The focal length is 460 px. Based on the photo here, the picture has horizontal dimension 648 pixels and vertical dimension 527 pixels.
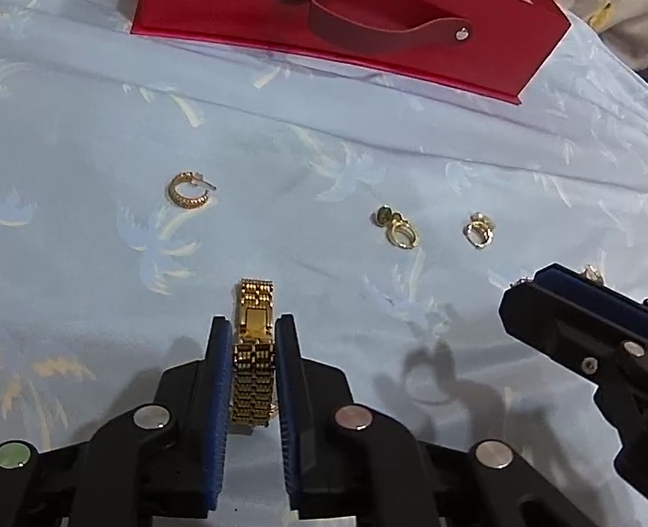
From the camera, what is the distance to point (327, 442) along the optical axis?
8.1 centimetres

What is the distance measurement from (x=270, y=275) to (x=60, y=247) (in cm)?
8.2

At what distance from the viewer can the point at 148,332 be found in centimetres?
14.8

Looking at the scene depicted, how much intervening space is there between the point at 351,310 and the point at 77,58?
7.81 inches

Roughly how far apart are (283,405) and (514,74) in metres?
0.36

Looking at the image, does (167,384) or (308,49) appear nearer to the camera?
(167,384)

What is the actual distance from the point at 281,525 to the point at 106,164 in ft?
0.52

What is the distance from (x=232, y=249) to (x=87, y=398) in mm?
82

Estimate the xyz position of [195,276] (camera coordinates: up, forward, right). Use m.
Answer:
(-0.005, 0.168, -0.048)

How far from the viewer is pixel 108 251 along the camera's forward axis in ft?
0.52

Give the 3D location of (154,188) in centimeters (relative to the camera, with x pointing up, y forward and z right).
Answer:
(3.1, 18.2, -7.1)

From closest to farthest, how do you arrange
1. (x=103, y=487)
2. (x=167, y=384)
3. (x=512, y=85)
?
(x=103, y=487), (x=167, y=384), (x=512, y=85)

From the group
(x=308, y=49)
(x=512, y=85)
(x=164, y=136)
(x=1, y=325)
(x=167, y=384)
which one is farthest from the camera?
(x=512, y=85)

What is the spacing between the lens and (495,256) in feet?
0.78

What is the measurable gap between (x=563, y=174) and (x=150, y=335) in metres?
0.32

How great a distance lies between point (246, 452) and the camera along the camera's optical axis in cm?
13.8

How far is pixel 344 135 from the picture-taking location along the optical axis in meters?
0.24

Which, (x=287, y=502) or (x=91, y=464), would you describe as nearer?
(x=91, y=464)

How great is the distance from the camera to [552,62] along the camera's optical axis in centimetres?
48.1

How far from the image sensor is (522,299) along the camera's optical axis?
0.462 feet

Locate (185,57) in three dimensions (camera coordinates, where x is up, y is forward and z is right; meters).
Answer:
(0.118, 0.235, -0.077)

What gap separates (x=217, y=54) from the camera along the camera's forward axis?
0.816 ft

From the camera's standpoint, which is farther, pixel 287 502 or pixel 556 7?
pixel 556 7
